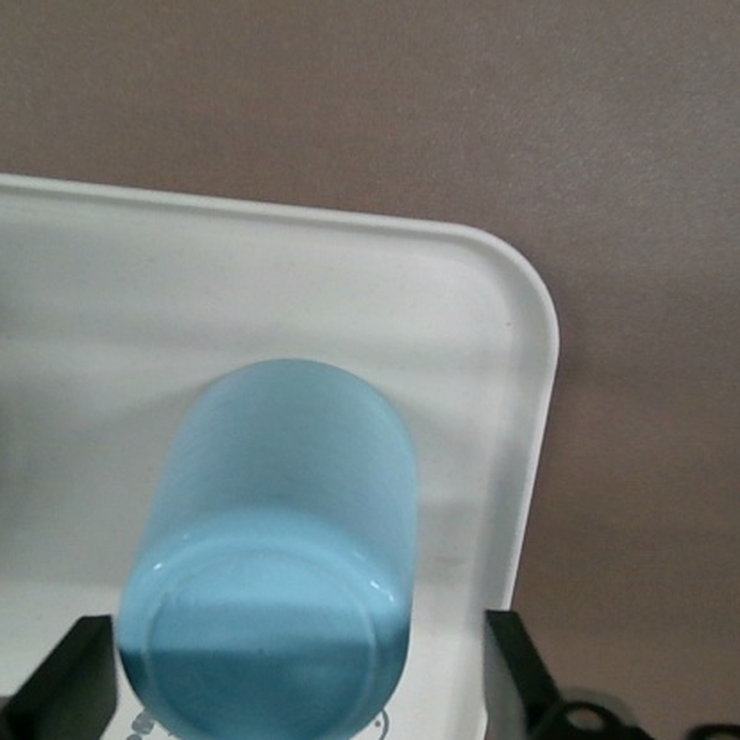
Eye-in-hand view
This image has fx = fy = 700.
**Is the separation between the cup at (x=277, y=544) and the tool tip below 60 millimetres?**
Yes.

